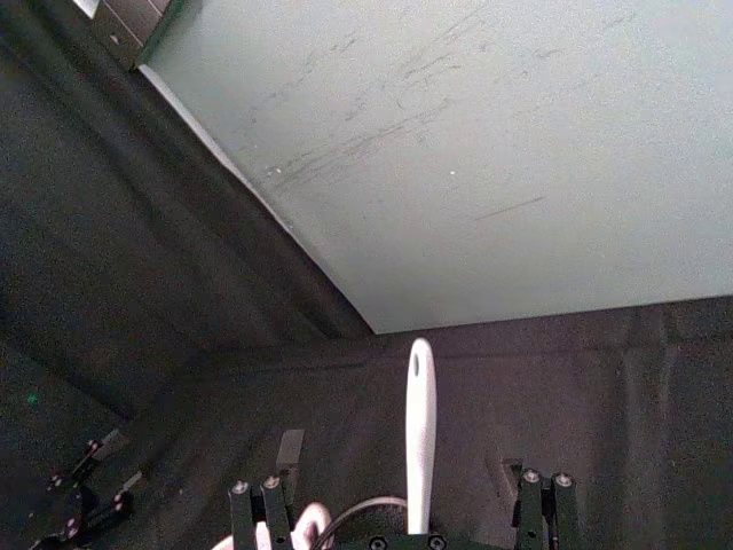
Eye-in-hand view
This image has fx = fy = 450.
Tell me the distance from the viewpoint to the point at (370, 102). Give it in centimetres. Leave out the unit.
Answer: 67.1
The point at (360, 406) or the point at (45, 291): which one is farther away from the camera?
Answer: point at (45, 291)
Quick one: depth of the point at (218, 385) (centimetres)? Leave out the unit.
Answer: 72.4
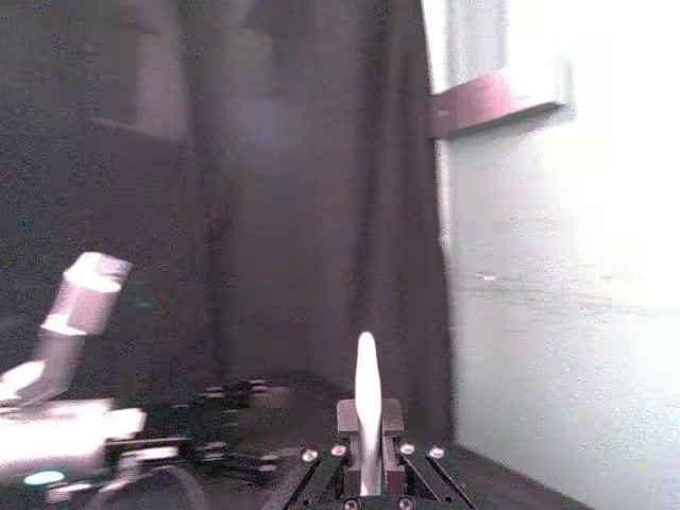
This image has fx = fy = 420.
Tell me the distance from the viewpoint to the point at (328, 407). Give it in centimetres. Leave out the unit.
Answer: 65.9
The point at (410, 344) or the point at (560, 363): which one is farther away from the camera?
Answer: point at (410, 344)
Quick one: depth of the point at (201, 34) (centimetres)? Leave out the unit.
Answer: 73.7
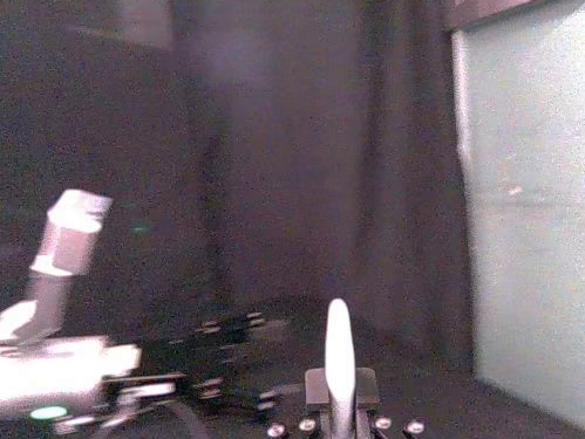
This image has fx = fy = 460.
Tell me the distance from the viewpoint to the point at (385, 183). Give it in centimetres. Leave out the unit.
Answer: 86.1
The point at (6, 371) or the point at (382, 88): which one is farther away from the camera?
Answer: point at (382, 88)
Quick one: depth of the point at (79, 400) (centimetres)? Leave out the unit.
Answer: 34.6
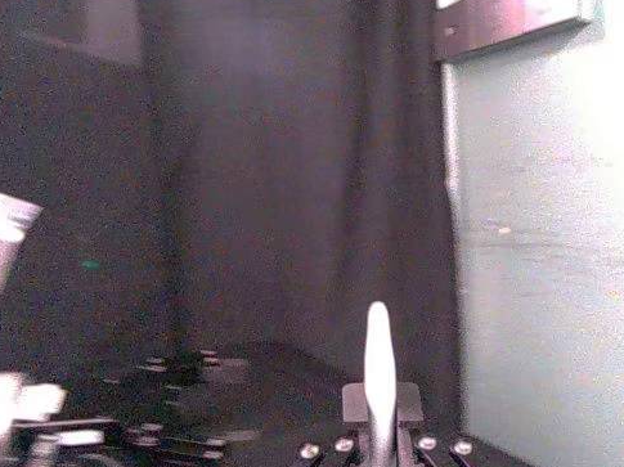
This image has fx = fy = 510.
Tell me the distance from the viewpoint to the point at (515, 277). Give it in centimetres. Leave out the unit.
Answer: 79.2
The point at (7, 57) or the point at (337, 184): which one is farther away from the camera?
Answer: point at (337, 184)
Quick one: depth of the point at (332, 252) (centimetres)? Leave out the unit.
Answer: 87.7
